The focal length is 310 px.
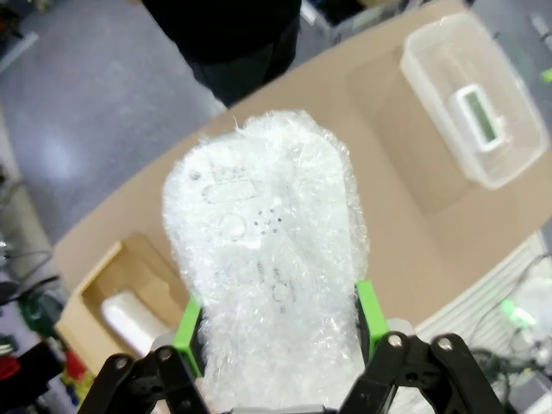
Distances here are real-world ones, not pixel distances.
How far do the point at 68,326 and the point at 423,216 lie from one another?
847mm

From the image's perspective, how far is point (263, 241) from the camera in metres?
0.120

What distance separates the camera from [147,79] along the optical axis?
1524 millimetres

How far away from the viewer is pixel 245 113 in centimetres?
59.3

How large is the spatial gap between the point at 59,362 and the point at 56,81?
1734 mm

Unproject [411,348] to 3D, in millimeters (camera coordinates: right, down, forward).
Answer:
(45, 46, 94)

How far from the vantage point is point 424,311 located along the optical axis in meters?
0.602

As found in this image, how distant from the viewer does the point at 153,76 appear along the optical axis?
4.996 ft

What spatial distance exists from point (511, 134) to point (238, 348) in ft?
2.319

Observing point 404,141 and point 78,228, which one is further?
point 78,228

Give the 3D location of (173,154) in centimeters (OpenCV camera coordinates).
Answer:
(-21.3, -11.7, 60.5)

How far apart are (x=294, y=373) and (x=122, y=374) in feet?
0.243

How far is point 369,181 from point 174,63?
1.411m

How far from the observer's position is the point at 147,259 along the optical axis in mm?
561

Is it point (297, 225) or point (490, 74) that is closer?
point (297, 225)

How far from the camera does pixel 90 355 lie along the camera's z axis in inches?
23.84

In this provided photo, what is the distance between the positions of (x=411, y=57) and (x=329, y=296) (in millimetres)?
512

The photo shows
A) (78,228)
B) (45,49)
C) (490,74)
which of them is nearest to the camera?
(490,74)

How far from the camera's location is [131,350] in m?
0.567

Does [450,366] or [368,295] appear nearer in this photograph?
[450,366]

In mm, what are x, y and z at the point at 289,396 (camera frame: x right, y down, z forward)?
(5, 84, 127)

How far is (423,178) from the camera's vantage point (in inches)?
22.95

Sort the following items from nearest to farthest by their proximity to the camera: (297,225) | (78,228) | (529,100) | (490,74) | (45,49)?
(297,225) < (529,100) < (490,74) < (78,228) < (45,49)
